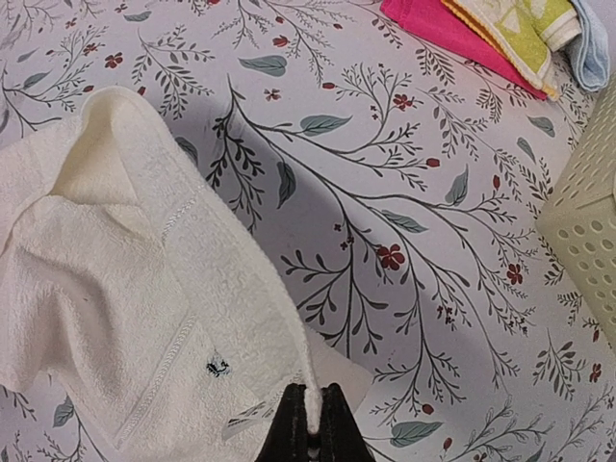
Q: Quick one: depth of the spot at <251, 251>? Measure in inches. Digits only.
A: 4.4
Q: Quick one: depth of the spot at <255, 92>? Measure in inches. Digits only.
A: 7.8
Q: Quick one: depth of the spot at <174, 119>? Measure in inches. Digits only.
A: 7.4
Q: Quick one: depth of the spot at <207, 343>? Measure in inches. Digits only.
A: 6.1
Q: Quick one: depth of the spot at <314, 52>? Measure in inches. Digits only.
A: 8.2
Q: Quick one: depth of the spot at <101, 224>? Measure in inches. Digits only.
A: 6.3
